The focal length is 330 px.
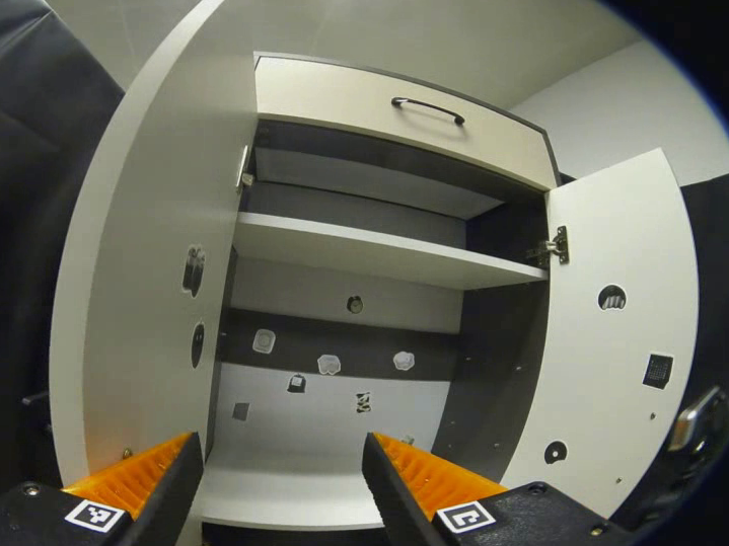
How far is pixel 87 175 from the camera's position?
2.69 inches

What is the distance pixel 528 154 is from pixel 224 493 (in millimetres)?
783

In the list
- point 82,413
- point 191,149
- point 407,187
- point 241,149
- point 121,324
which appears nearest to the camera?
point 82,413

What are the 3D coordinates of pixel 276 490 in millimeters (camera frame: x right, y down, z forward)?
(-126, 428, 427)

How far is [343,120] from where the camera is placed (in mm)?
359

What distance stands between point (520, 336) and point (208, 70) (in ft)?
1.767

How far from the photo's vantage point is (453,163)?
41.7cm

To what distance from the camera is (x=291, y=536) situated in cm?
35.0

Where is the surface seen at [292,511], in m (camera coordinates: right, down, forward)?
(-0.084, 0.426, 0.373)

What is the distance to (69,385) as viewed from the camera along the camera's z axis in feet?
0.189

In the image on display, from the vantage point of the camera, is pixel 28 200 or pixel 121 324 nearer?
pixel 121 324

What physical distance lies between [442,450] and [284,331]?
0.446 m

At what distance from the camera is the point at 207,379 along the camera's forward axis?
0.863 feet

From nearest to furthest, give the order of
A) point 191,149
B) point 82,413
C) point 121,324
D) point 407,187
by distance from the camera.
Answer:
point 82,413 → point 121,324 → point 191,149 → point 407,187

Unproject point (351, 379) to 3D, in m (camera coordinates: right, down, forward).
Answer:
(-0.019, 0.232, 0.598)

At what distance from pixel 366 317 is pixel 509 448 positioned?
0.379m

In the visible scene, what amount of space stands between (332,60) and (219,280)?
0.387 m

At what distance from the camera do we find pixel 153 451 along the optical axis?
88 millimetres

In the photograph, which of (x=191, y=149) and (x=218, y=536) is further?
(x=218, y=536)

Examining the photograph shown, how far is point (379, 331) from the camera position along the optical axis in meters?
0.615

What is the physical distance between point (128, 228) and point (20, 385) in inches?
22.59

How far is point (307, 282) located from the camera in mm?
592

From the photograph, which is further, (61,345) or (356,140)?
(356,140)
